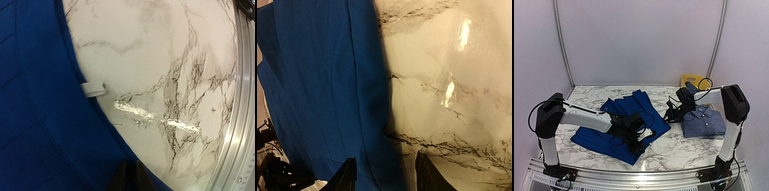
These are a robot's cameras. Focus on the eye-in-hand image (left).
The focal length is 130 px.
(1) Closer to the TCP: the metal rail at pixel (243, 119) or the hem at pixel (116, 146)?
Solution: The hem.
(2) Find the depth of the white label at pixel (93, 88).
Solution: About 10.0cm.
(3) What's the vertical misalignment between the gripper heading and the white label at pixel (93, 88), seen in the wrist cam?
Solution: Up 5.2cm.
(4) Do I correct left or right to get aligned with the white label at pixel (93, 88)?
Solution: Left.
